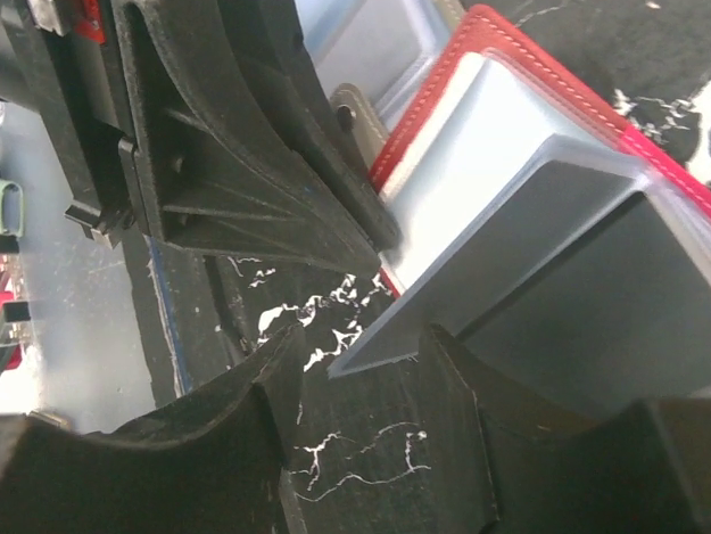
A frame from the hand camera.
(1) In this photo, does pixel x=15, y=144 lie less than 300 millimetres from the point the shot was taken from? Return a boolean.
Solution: false
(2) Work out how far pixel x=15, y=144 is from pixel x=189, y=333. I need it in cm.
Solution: 57.5 centimetres
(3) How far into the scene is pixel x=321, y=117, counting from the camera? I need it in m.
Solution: 0.163 metres
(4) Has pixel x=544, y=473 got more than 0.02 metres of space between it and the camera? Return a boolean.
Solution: true
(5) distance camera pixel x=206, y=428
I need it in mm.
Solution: 68 millimetres
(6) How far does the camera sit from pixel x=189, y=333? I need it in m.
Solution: 0.354 metres
